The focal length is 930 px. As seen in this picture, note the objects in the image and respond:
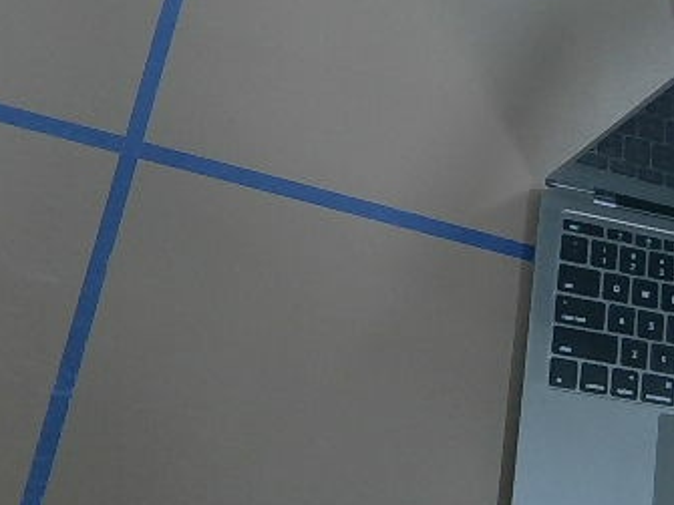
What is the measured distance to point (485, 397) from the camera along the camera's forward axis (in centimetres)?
53.4

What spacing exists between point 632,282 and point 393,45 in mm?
204

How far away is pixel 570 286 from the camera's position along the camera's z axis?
0.551 m

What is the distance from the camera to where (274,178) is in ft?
1.752

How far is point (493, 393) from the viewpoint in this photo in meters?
0.535

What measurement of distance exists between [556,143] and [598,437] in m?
0.179

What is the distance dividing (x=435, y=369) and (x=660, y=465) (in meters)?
0.145

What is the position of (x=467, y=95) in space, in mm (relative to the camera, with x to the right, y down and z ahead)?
(80, -96, 569)

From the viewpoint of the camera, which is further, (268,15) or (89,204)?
(268,15)

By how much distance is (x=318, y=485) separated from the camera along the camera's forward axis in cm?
50.6

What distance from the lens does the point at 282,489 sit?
1.645ft

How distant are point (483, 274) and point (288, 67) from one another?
0.167m

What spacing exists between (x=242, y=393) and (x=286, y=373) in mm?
26

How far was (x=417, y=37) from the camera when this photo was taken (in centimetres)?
56.9

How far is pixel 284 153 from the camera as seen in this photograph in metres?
0.538

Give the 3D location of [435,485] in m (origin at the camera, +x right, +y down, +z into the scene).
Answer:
(0.055, 0.130, 0.518)

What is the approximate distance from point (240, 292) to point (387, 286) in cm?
8.4

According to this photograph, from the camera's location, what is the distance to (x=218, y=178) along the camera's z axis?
52.8cm

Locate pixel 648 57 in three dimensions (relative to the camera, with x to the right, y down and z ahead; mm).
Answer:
(203, -127, 600)

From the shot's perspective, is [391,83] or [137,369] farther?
[391,83]

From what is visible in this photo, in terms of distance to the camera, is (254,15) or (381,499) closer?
(381,499)
